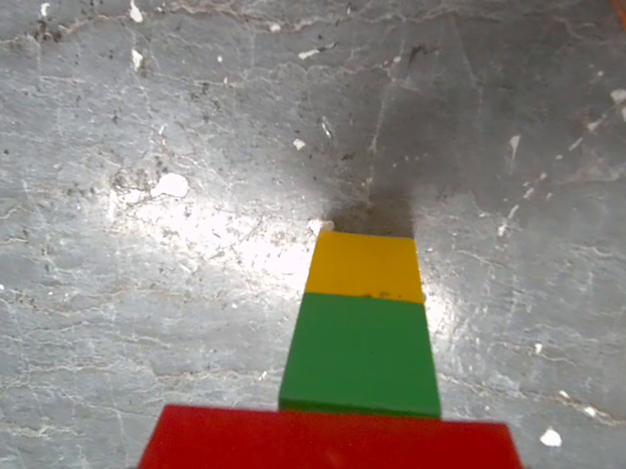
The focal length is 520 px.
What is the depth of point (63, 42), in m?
0.159
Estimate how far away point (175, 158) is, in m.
0.167
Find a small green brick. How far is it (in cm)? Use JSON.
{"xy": [358, 367], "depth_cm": 11.0}
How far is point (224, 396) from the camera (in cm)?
19.6
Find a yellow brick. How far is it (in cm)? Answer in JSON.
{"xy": [358, 265], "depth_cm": 14.8}
